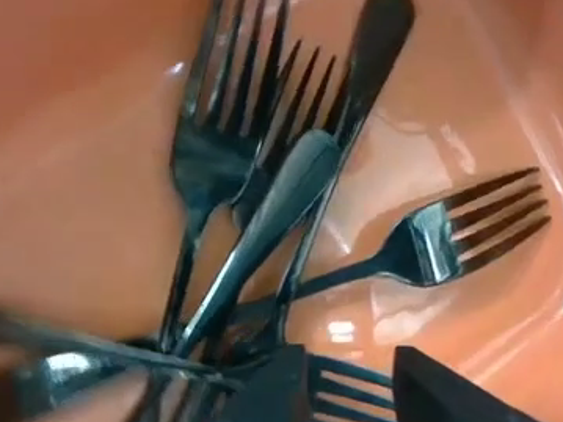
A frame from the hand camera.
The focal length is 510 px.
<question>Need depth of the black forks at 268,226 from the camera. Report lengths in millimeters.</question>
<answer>Approximately 159 mm.</answer>
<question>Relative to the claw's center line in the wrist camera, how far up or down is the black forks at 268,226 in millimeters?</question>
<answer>Up by 16 mm.</answer>
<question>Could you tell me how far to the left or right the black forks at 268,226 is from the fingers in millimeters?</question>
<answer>Left by 22 mm.</answer>
